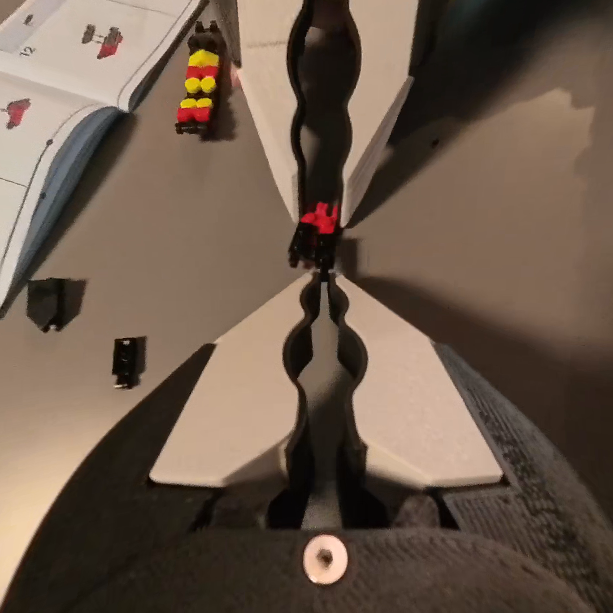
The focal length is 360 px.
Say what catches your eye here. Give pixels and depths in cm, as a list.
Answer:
- open instruction booklet [39, 69]: 21.5 cm
- yellow-red-black build [199, 88]: 19.8 cm

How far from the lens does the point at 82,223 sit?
0.187 metres

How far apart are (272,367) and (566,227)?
16.1 centimetres

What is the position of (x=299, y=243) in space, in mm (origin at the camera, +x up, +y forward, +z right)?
(28, 162, -3)

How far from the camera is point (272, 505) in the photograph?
14.1 centimetres

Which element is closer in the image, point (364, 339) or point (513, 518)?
point (513, 518)

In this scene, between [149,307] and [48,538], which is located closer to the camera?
[48,538]

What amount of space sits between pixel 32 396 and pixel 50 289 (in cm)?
4.6

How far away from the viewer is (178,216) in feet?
0.603

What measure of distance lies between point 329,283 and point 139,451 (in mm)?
82

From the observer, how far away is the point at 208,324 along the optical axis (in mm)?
166

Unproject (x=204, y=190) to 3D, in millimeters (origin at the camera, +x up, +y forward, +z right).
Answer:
(59, 188, -51)

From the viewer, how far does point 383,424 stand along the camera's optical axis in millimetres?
73

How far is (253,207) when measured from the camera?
0.182m

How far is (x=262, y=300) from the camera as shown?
0.167 metres

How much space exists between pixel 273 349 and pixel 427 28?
0.129 meters

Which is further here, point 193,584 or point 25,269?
point 25,269

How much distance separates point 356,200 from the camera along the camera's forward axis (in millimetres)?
164
